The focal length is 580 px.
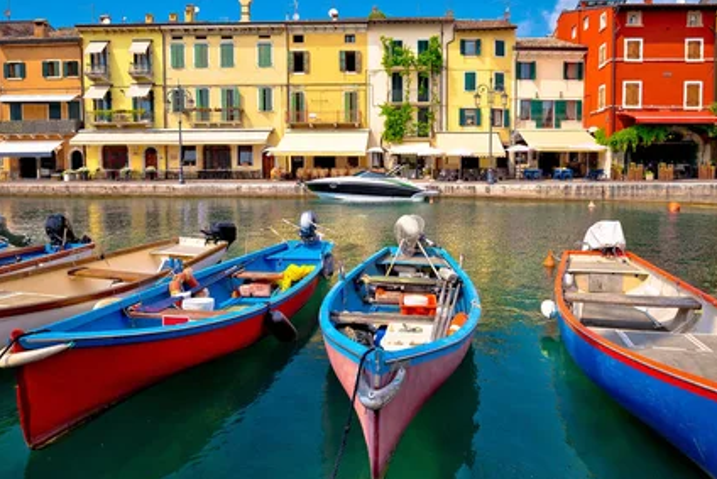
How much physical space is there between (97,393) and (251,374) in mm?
2074

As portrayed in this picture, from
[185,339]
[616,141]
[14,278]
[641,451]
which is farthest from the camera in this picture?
[616,141]

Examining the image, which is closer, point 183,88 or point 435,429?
point 435,429

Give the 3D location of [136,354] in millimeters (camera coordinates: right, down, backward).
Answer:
(-2354, 1214, -6424)

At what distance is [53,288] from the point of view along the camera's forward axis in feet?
30.7

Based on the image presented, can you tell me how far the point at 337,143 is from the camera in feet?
126

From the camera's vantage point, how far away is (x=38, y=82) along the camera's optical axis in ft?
138

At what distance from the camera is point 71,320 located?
6416 millimetres

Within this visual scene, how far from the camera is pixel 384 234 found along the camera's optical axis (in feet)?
66.3

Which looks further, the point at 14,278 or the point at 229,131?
the point at 229,131

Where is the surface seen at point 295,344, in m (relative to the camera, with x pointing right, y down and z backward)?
(-0.95, 1.59, -9.05)

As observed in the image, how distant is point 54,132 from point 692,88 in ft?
140

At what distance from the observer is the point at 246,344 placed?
8.09m

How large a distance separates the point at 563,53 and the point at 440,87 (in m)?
9.04

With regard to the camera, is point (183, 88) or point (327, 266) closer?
point (327, 266)

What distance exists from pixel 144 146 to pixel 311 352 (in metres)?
35.5

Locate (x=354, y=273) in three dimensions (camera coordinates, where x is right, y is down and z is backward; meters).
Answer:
(-0.05, 0.51, -8.92)

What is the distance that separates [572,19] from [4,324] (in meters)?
43.2

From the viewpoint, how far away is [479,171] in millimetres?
37862

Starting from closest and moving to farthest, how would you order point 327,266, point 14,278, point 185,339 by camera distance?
point 185,339 → point 14,278 → point 327,266

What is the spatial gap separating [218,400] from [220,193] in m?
28.5

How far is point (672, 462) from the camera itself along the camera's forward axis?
546 centimetres

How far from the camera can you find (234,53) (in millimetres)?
40123
